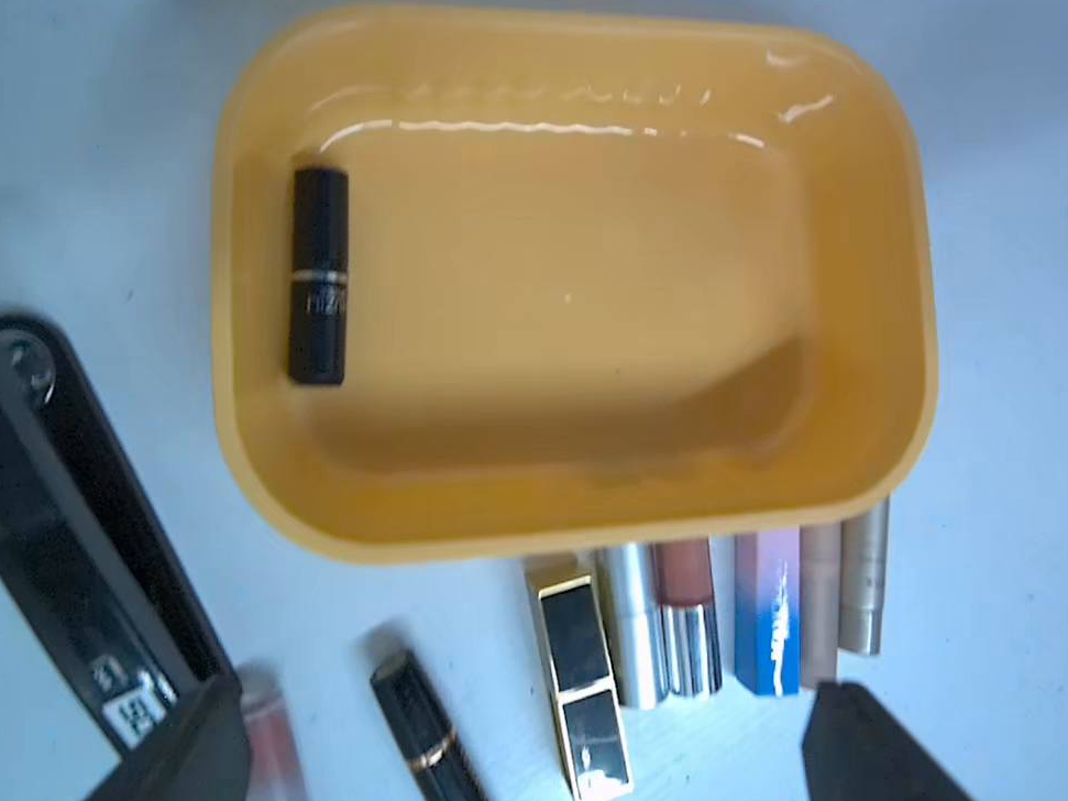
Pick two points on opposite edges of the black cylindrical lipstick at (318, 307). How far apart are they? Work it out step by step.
Physical span ≈ 7.4 cm
Endpoints: (317, 386), (322, 168)
Apparent span = sqrt((322 - 317)^2 + (386 - 168)^2) = 218 px
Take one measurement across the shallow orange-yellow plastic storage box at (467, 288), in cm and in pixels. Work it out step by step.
Physical span ≈ 24.5 cm
Endpoints: (211, 276), (934, 311)
Apparent span = sqrt((934 - 211)^2 + (311 - 276)^2) = 724 px
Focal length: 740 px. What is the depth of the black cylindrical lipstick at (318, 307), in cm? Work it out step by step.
Distance = focal length * physical span / apparent span = 740 * 7.4 / 218 = 25.1 cm
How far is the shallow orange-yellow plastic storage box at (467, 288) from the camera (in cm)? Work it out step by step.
Distance = focal length * physical span / apparent span = 740 * 24.5 / 724 = 25.0 cm
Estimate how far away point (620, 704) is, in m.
0.281
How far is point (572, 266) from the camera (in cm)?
30.6
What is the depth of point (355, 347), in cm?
28.4
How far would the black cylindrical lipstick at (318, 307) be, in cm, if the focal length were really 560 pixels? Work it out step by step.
Distance = focal length * physical span / apparent span = 560 * 7.4 / 218 = 19.0 cm
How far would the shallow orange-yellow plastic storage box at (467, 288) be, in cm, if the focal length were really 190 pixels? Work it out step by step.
Distance = focal length * physical span / apparent span = 190 * 24.5 / 724 = 6.4 cm
